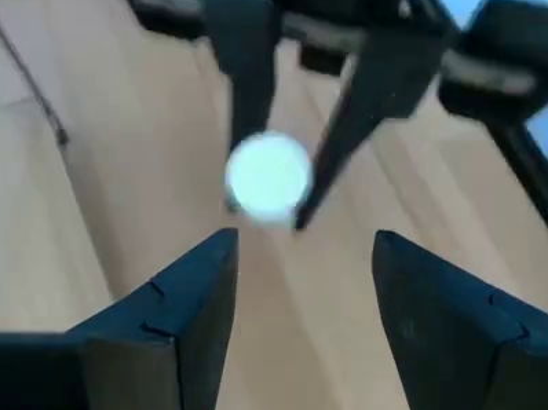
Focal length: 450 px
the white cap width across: 1 inch.
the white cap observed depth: 6 inches.
